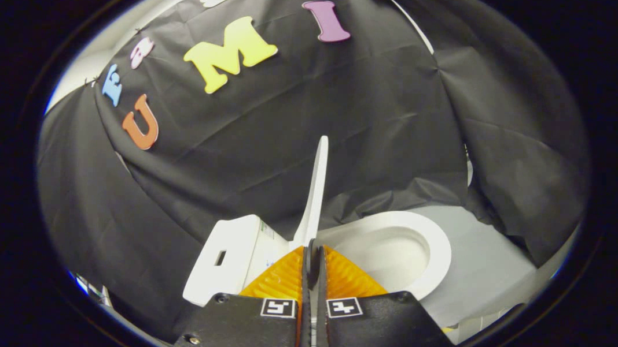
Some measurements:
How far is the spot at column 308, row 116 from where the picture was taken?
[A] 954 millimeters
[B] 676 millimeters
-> [B] 676 millimeters
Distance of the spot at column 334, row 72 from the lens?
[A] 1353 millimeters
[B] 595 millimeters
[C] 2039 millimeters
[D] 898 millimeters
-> [B] 595 millimeters
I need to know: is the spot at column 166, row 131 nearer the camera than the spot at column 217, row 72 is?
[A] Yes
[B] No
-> [B] No
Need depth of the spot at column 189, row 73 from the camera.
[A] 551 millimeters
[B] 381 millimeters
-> [A] 551 millimeters
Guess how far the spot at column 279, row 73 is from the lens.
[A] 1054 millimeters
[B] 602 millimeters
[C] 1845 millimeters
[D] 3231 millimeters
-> [B] 602 millimeters
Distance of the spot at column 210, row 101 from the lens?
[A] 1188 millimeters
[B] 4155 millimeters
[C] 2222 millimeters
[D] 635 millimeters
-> [D] 635 millimeters
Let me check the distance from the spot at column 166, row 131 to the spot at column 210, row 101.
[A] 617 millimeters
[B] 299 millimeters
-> [B] 299 millimeters
